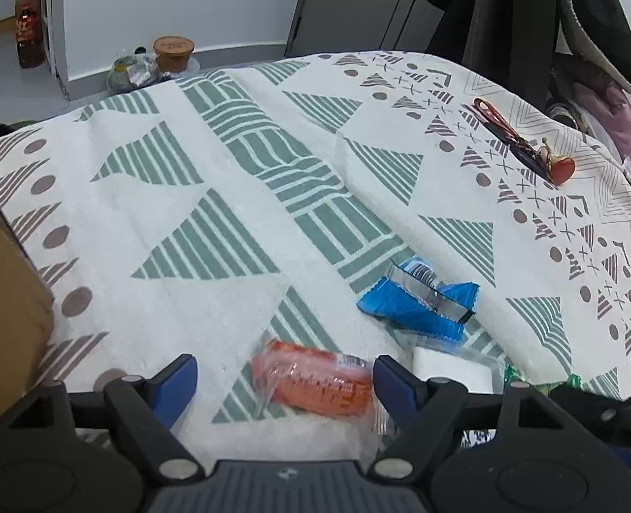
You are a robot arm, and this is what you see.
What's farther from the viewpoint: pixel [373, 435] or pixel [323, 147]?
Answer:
pixel [323, 147]
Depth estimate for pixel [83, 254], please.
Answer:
0.162 meters
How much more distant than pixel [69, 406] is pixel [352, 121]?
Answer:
0.230 meters
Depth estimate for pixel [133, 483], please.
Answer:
0.048 meters
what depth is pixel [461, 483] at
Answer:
0.052 meters
